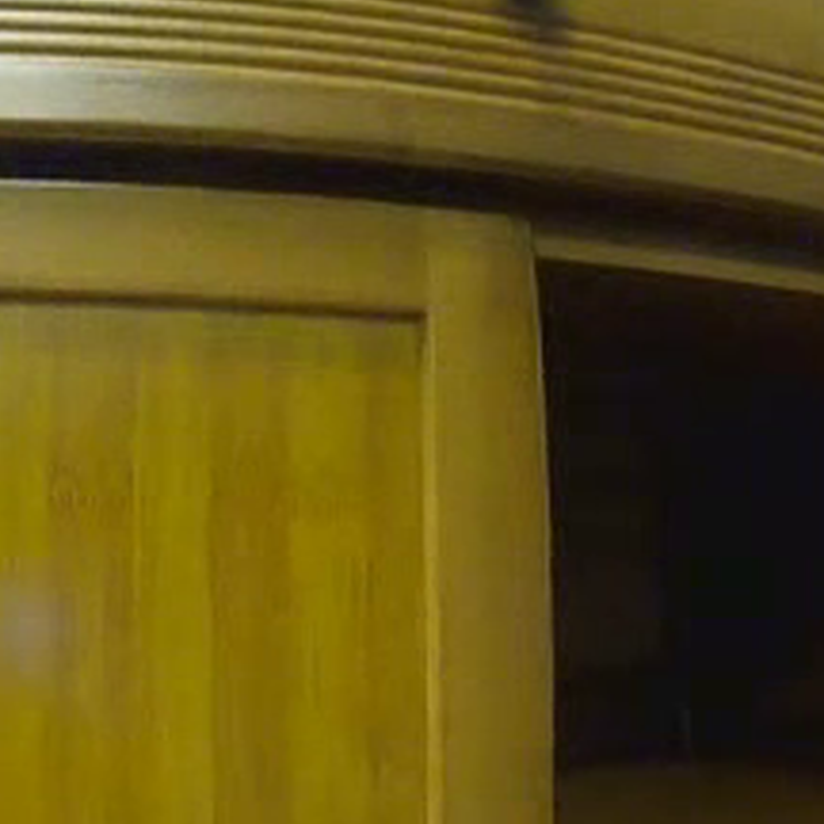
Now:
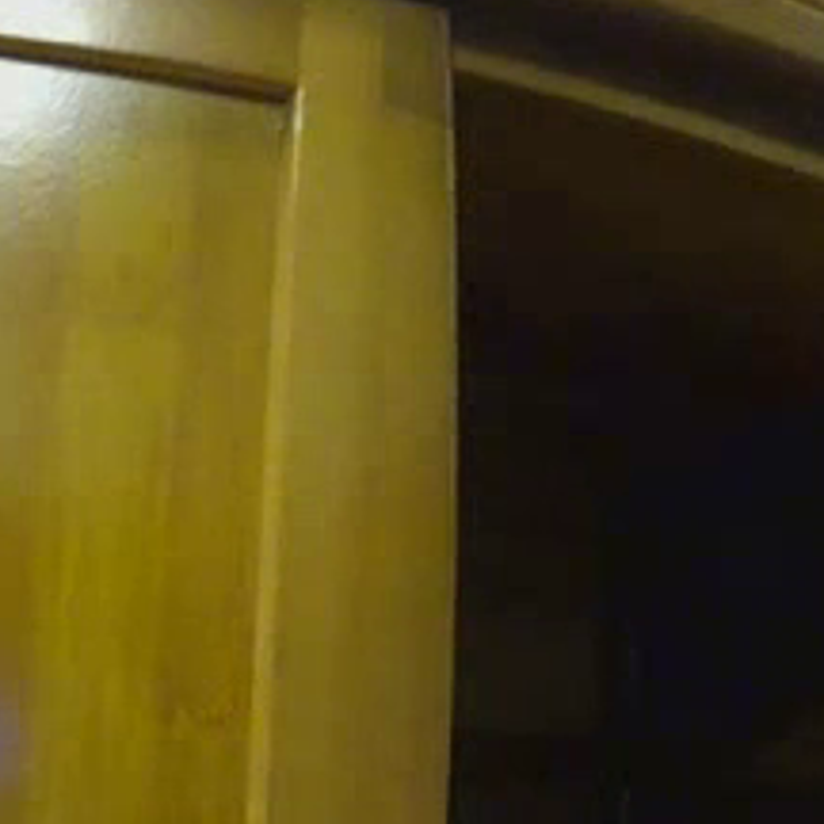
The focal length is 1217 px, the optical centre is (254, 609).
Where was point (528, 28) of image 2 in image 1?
[591, 215]
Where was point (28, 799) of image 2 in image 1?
out of view
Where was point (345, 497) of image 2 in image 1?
[480, 619]
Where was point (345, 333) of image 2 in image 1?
[474, 503]
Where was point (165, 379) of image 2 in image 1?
[359, 551]
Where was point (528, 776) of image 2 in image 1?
[600, 707]
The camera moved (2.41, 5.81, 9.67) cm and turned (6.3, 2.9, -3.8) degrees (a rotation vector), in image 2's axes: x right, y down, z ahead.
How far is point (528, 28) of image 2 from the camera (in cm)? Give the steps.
In image 1: (591, 215)
Lens distortion: too large to triangulate
Depth by eye ≈ 22.9 cm
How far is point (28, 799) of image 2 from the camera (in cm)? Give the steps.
In image 1: out of view, so can't triangulate
Depth by eye ≈ 17.3 cm
